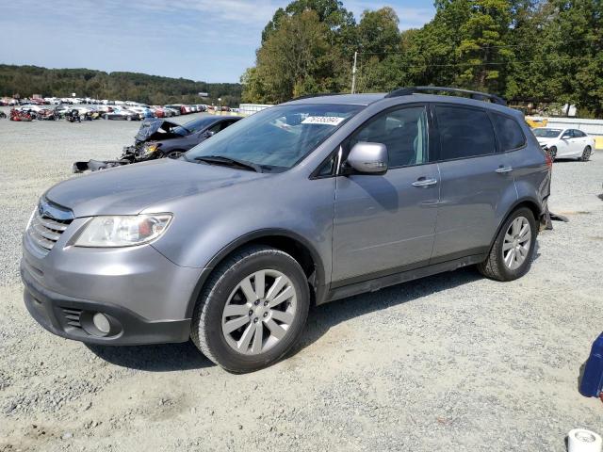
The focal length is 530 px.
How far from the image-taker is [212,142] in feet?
14.8

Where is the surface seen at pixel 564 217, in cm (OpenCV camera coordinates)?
(430, -13, 863)

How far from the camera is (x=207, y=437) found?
2732mm

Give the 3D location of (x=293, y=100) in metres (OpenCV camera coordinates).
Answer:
(-0.07, -1.18, 4.94)

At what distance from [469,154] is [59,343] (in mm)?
3606

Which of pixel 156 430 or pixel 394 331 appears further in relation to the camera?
pixel 394 331

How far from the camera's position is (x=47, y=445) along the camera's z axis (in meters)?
2.63

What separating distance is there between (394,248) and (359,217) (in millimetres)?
490

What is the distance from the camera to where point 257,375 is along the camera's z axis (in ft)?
11.0

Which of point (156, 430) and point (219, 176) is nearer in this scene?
point (156, 430)

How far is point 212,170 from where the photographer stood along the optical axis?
3.66 m

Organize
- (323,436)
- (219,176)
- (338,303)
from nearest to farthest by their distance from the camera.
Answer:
(323,436) < (219,176) < (338,303)

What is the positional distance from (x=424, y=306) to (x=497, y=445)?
6.32 ft

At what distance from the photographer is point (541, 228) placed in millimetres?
5629

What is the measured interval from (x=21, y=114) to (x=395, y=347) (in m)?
48.7

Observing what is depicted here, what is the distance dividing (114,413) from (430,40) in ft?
227

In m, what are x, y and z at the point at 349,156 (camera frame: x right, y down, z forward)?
(0.33, -0.47, 3.62)

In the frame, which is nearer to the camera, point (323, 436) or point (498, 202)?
point (323, 436)

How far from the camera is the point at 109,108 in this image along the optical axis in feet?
210

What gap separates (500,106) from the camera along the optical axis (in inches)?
208

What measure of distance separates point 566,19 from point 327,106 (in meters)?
58.3

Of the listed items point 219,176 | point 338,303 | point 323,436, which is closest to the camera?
point 323,436

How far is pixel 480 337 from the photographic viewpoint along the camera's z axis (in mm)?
4016
